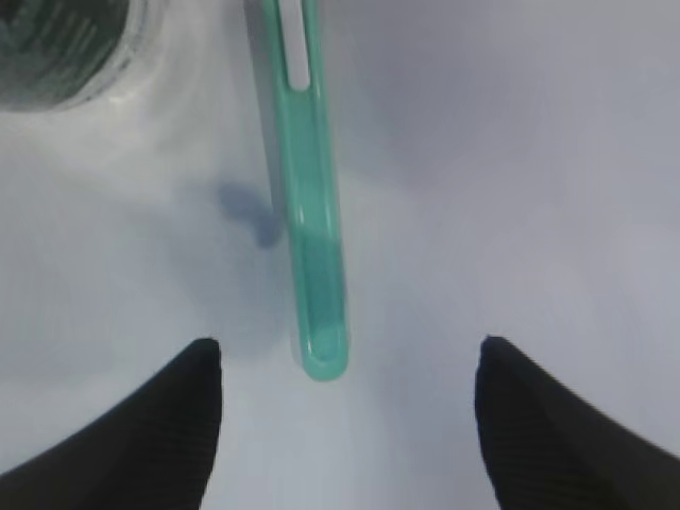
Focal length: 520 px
> Could you work out the full three-part move from my fingertips to the green utility knife at pixel (291, 18)? (Unit: cm) Spell it out.
Two centimetres left, then eight centimetres up, then five centimetres forward
